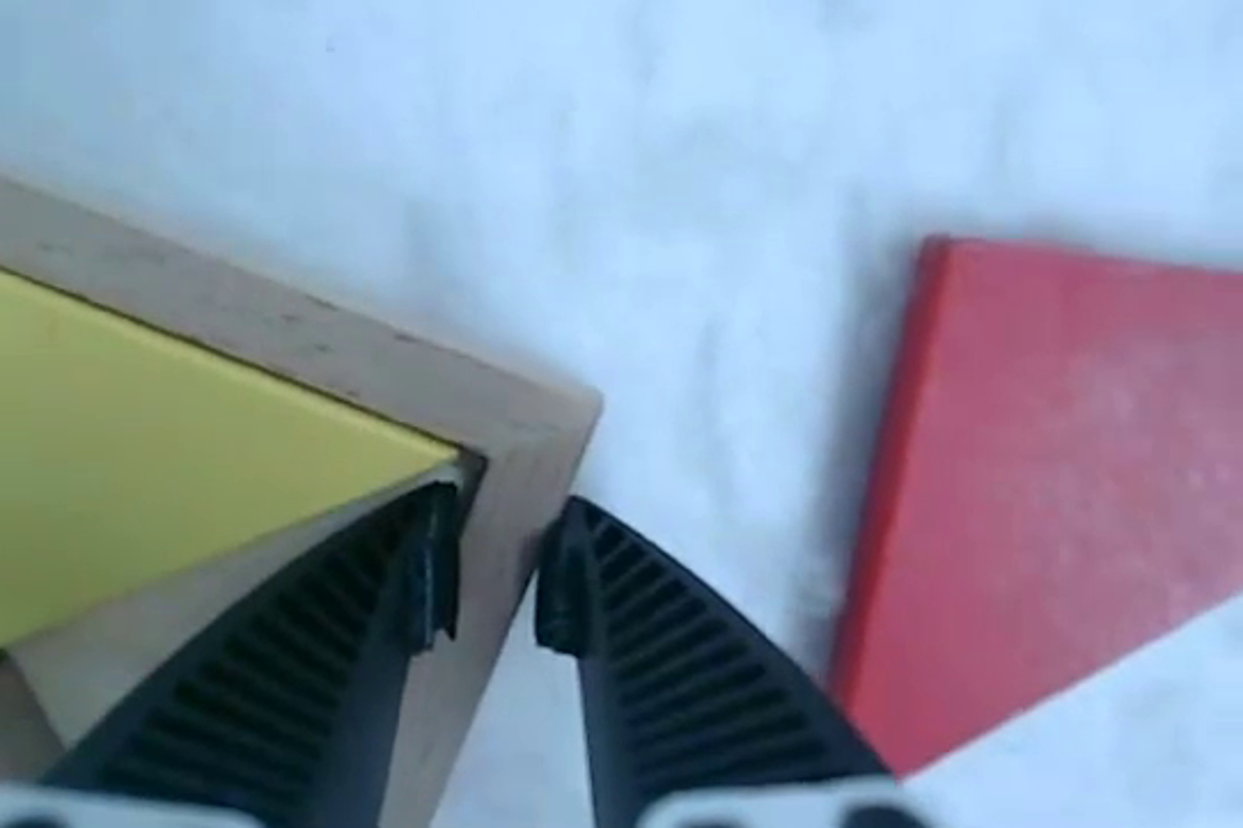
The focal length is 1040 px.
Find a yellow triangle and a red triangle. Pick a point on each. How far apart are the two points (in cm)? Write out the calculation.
Yellow triangle: at (47, 452), depth ≈ 12.8 cm
Red triangle: at (1056, 498), depth ≈ 11.8 cm
Difference across the image ≈ 11.8 cm
Depth difference = 12.8 − 11.8 = 1.0 cm
Total distance = √(difference across the image² + depth difference²) = √(11.8² + 1.0²) = 11.8 cm
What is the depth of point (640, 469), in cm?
12.5
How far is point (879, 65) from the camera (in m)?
0.111
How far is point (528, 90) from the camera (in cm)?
11.8
